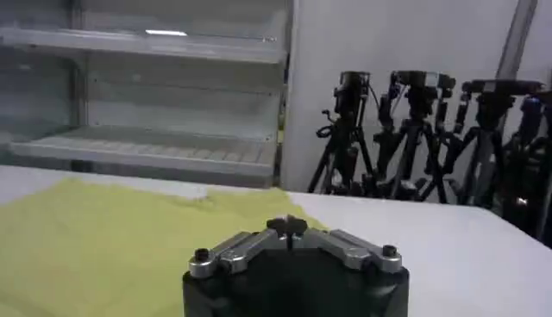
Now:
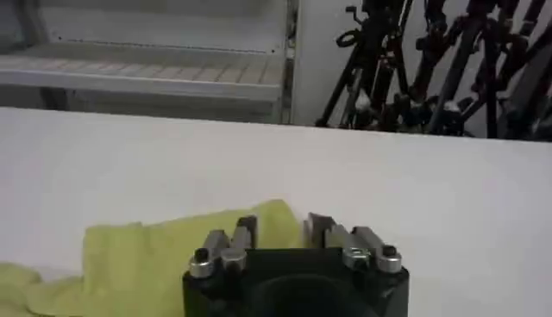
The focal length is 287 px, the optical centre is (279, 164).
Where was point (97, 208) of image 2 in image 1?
[165, 227]
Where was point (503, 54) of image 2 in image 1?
[444, 146]
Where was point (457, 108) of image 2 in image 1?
[414, 186]
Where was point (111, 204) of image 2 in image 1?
[172, 226]
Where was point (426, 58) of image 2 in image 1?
[382, 148]
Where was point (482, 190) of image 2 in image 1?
[393, 228]
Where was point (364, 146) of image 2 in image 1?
[325, 203]
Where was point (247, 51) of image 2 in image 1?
[247, 138]
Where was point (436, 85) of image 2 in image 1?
[394, 168]
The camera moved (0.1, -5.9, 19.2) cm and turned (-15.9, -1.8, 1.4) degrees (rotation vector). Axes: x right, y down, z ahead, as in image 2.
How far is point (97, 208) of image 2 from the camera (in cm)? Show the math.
Same point in image 1: (165, 227)
Lens distortion: small
With the camera's turn undone = (165, 227) rotated by (15.9, 1.8, -1.4) degrees = (178, 149)
Parallax in x = 178 - 97 = 81 px
Pixels from centre = 178 - 279 = -101 px
Depth = (focal length * move right - pixels from centre * move ahead) / parallax = (287 * 0.1 - (-101) * 19.2) / 81 = (28.7 - (-1939.2)) / 81 = 1967.9 / 81 = 24.3 cm
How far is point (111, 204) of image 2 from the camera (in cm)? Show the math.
Same point in image 1: (172, 226)
Lens distortion: small
With the camera's turn undone = (172, 226) rotated by (15.9, 1.8, -1.4) degrees = (185, 148)
Parallax in x = 185 - 111 = 74 px
Pixels from centre = 185 - 279 = -94 px
Depth = (focal length * move right - pixels from centre * move ahead) / parallax = (287 * 0.1 - (-94) * 19.2) / 74 = (28.7 - (-1804.8)) / 74 = 1833.5 / 74 = 24.8 cm
